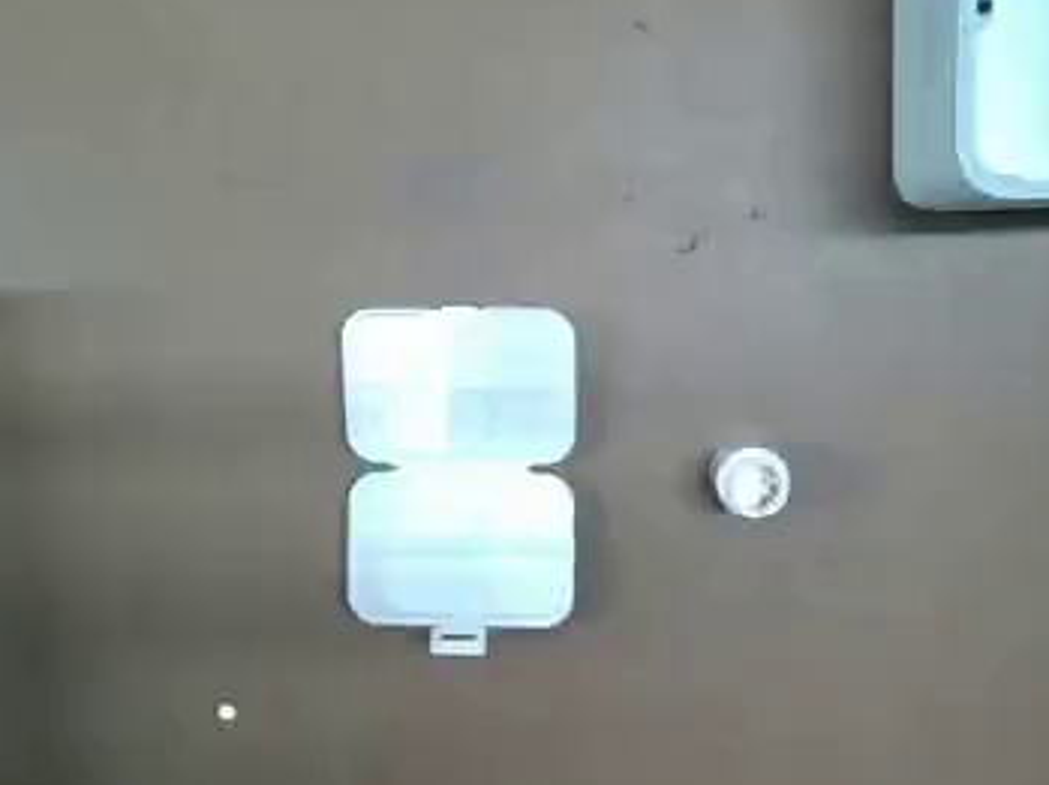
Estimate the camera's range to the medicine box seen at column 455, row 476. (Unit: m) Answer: 0.565 m
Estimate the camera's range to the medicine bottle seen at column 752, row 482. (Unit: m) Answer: 0.536 m
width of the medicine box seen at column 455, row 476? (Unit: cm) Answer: 9.8 cm
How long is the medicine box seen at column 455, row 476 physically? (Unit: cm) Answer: 16.4 cm
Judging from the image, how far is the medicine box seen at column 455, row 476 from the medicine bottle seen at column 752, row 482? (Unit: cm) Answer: 14.2 cm
